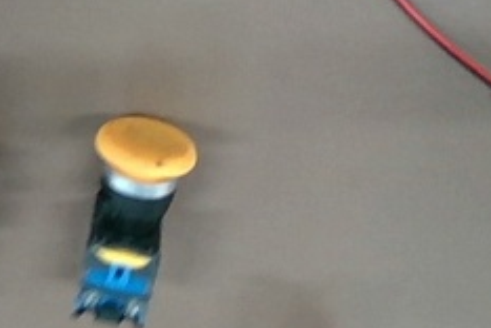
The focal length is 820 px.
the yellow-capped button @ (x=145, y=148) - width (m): 0.038
